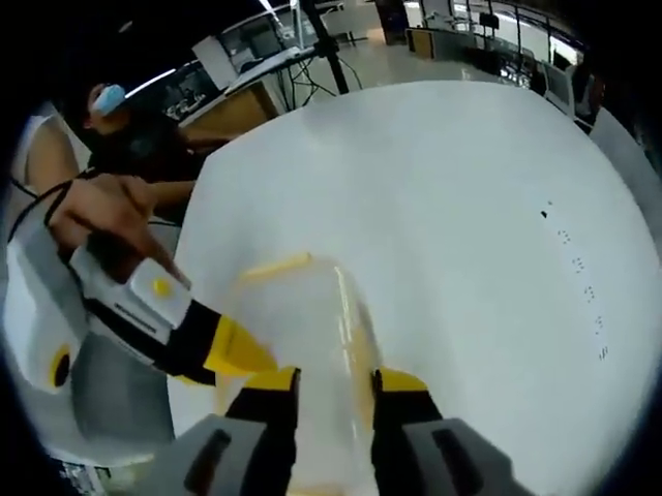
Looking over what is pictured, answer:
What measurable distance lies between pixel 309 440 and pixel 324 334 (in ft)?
0.372

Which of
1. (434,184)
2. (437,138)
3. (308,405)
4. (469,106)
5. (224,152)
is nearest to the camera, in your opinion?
(308,405)

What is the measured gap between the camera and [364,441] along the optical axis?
0.148 meters

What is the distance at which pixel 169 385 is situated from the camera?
0.221 meters

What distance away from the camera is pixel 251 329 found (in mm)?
225

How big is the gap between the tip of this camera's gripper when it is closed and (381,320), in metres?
0.075

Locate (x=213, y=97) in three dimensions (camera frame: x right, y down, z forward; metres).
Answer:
(-0.926, -1.300, 1.126)

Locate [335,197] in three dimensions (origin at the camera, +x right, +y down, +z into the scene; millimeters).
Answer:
(4, -85, 270)

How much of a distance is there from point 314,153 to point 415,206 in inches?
7.66

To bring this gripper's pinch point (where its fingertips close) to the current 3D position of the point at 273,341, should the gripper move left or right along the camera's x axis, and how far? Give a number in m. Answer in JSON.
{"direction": "left", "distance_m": 0.073}

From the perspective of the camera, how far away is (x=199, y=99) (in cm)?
109.8

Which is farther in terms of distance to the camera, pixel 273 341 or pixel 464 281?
pixel 273 341

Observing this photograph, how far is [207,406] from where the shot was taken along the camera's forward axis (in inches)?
7.72

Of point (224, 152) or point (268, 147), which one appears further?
point (224, 152)

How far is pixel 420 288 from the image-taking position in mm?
196

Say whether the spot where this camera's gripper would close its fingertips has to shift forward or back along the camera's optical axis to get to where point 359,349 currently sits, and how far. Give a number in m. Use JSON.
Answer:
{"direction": "forward", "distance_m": 0.059}

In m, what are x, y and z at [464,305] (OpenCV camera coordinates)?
(0.126, 0.039, 0.177)

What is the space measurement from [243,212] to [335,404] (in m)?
0.290

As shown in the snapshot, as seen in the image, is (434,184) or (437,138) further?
(437,138)

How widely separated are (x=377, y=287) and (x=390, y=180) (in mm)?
146

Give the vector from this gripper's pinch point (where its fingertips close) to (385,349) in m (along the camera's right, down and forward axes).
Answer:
(0.036, 0.022, 0.054)

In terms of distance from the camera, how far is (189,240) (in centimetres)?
33.0

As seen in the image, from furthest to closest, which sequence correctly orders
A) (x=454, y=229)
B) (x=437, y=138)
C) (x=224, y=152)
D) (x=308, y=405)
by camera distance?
(x=224, y=152) → (x=437, y=138) → (x=454, y=229) → (x=308, y=405)

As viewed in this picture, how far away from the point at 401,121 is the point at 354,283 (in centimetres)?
31.2

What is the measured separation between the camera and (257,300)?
0.781 feet

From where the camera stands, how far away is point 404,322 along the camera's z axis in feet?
0.614

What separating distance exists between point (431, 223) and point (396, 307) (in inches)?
4.02
